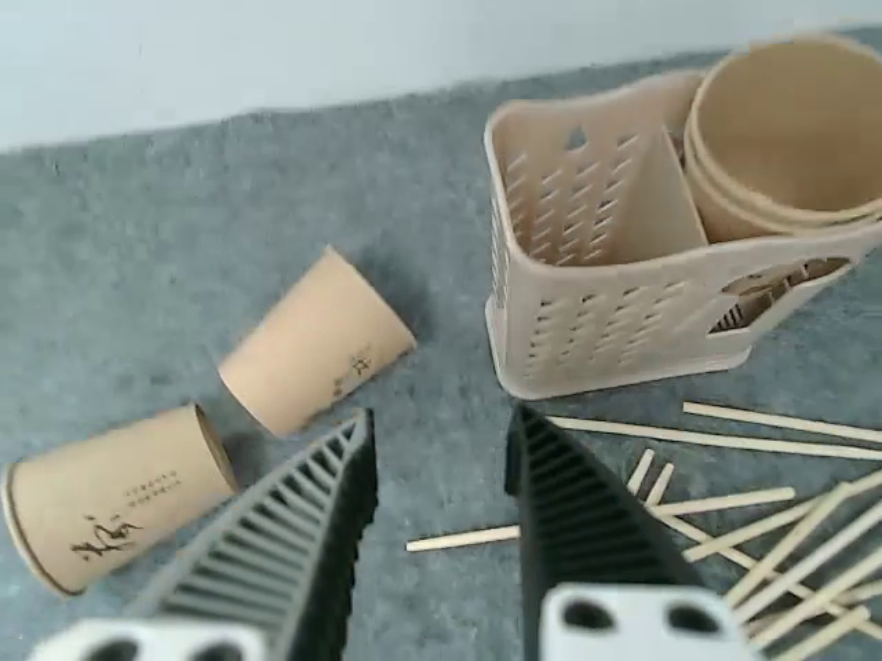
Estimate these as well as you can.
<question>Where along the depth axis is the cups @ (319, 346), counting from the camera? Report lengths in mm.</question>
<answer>The camera is separated from the cups @ (319, 346) by 319 millimetres.</answer>
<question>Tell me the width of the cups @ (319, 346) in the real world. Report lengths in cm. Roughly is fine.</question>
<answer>The physical width of the cups @ (319, 346) comes out to 6 centimetres.</answer>
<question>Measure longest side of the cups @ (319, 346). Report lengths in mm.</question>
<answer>Judging from the image, the cups @ (319, 346) is about 90 millimetres long.</answer>
